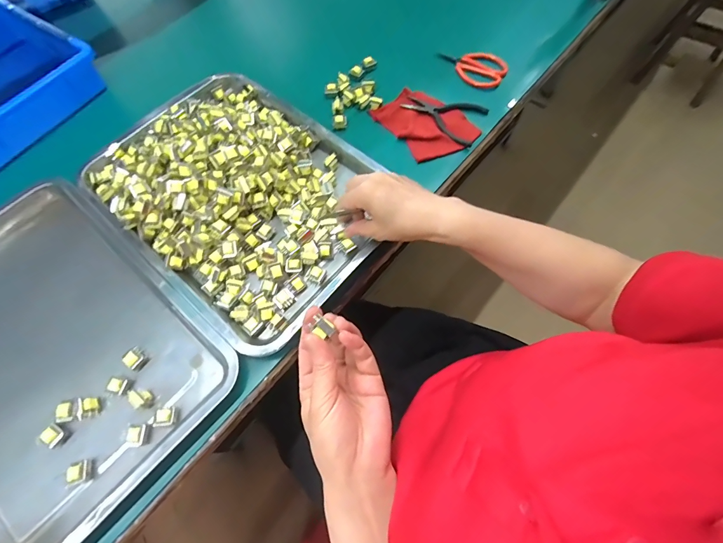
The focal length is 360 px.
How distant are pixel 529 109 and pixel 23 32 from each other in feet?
5.095

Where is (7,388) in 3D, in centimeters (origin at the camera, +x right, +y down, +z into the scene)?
(-37.7, 12.4, 38.2)

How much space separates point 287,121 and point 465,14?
2.198ft

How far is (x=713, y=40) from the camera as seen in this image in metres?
1.339

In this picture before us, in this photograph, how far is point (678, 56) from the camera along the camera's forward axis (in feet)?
4.527

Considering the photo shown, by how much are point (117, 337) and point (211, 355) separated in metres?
0.119

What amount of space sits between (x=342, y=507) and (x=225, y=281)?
0.866ft

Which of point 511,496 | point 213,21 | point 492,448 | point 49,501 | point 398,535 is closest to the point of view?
point 511,496

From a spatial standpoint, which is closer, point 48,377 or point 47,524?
point 47,524

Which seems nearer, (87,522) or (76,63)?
(87,522)

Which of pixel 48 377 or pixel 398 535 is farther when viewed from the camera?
pixel 48 377

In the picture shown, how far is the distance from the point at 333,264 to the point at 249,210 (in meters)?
0.126

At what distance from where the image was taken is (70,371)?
0.398 m

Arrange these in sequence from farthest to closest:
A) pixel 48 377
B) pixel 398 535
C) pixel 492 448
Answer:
1. pixel 48 377
2. pixel 398 535
3. pixel 492 448

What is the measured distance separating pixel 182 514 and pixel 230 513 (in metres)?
0.133

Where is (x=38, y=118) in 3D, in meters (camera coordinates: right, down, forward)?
(-0.453, -0.214, 0.502)

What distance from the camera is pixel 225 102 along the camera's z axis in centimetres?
53.7

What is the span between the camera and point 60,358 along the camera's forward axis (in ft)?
1.318

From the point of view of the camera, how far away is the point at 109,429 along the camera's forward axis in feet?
1.221

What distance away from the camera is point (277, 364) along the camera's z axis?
40.3cm

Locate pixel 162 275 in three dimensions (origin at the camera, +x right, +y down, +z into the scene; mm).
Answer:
(-230, 5, 415)

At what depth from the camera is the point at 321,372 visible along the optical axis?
11.03 inches

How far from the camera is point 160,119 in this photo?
0.485 meters
